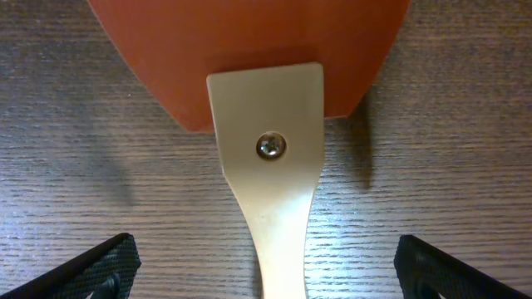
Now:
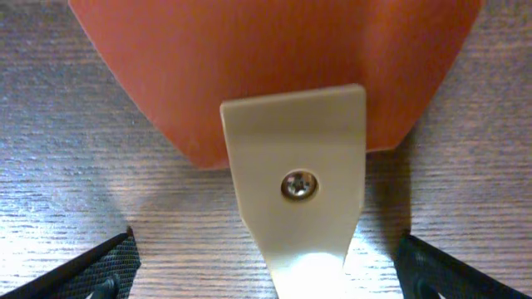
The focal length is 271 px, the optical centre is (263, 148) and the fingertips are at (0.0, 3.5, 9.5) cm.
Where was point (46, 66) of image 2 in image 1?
[53, 43]
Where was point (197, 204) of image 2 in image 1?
[186, 169]
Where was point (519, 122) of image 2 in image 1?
[448, 100]
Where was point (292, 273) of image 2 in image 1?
[266, 223]
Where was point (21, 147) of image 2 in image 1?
[25, 116]
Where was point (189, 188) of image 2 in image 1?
[178, 154]
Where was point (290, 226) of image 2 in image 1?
[264, 181]
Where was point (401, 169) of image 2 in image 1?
[357, 139]
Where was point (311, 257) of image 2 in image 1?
[282, 207]
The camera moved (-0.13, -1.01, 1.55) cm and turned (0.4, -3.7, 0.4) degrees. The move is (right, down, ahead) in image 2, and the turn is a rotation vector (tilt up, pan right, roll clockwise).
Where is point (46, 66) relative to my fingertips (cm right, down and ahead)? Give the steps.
In image 1: (53, 43)
Lens distortion: small
Without the rotation = (53, 43) rotated by (-0.4, 3.7, -0.4) degrees = (80, 51)
Disparity in x = 80 − 46 = 34 px
Pixels from centre = 80 − 263 = -183 px
Depth = (focal length × move right − pixels from centre × move ahead) ÷ disparity = (271 × (-0.13) − (-183) × 1.55) ÷ 34 = (-35.23 − (-283.65)) ÷ 34 = 248.42 ÷ 34 = 7.3 cm
Right of the camera = (x − centre x) × depth ÷ focal length = (46 − 263) × 7.3 ÷ 271 = -5.8 cm
Down from the camera = (y − centre y) × depth ÷ focal length = (66 − 148) × 7.3 ÷ 271 = -2.2 cm
Offset = (right, down, depth) − fingertips = (-5.8, -2.2, 7.3) − (0.0, 3.5, 9.5) = (-5.8, -5.7, -2.2) cm
Between the fingers? no
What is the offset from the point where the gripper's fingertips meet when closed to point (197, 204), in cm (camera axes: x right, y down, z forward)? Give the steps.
In image 1: (186, 169)
Lens distortion: small
Without the rotation = (186, 169) rotated by (-0.4, 3.7, -0.4) degrees = (205, 171)
Disparity in y = 171 − 204 = -33 px
Pixels from centre = 171 − 148 = 23 px
Depth = (focal length × move down − pixels from centre × move ahead) ÷ disparity = (271 × (-1.01) − 23 × 1.55) ÷ (-33) = (-273.71 − 35.65) ÷ (-33) = -309.36 ÷ (-33) = 9.4 cm
Right of the camera = (x − centre x) × depth ÷ focal length = (197 − 263) × 9.4 ÷ 271 = -2.3 cm
Down from the camera = (y − centre y) × depth ÷ focal length = (204 − 148) × 9.4 ÷ 271 = 1.9 cm
Offset = (right, down, depth) − fingertips = (-2.3, 1.9, 9.4) − (0.0, 3.5, 9.5) = (-2.3, -1.6, -0.1) cm
Between the fingers? maybe
